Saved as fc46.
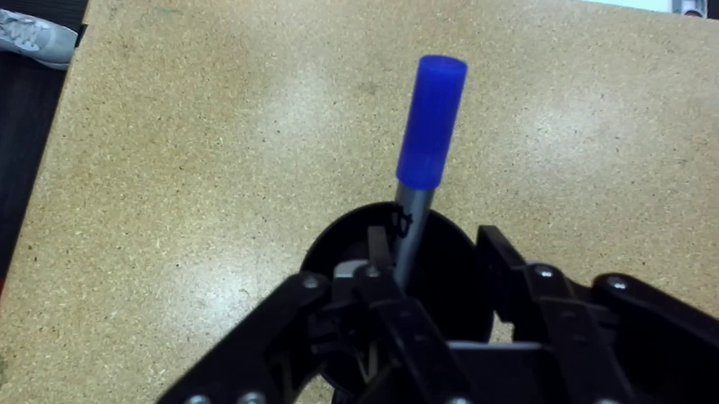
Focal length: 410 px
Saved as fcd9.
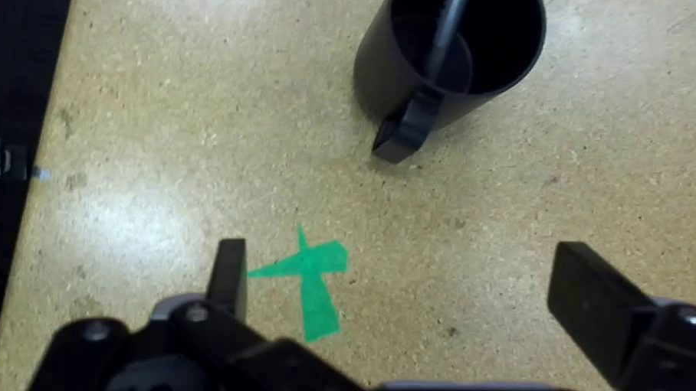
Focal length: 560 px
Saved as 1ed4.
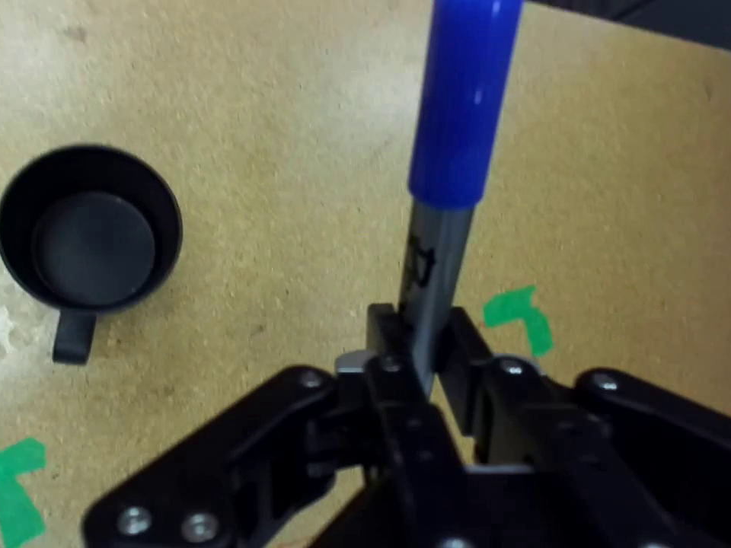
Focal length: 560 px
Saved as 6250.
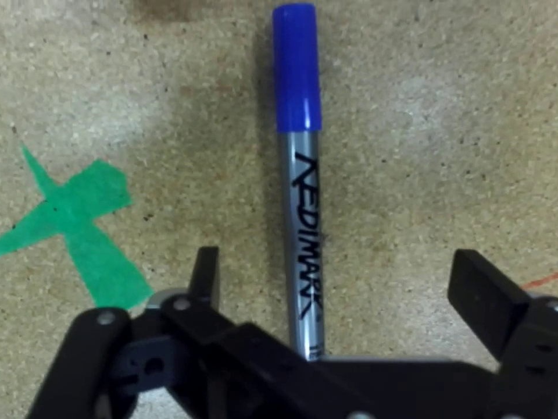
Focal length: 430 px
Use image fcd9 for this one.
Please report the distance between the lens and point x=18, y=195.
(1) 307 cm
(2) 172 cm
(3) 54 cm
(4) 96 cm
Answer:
(4)
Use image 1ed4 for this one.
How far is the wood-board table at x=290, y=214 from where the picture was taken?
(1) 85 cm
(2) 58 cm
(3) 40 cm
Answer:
(3)
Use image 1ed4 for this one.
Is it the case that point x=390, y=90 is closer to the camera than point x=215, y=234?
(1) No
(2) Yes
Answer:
(1)
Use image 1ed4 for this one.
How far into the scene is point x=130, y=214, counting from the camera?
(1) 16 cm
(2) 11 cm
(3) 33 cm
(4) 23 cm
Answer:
(3)
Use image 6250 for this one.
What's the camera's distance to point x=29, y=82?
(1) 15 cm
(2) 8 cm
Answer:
(1)
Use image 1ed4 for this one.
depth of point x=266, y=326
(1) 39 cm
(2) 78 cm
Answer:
(1)
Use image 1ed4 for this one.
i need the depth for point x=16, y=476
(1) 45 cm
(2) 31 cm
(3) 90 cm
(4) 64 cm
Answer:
(2)
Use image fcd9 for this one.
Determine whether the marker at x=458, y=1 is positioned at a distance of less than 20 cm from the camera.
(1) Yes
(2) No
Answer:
(2)
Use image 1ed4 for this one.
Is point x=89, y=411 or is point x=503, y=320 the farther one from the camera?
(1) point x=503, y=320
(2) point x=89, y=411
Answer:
(1)
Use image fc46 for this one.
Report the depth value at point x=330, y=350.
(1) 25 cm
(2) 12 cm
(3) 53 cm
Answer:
(2)
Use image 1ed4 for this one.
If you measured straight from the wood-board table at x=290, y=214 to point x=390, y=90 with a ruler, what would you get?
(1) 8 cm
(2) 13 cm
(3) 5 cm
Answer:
(2)
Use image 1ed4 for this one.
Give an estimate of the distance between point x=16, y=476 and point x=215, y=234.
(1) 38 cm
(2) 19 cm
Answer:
(2)
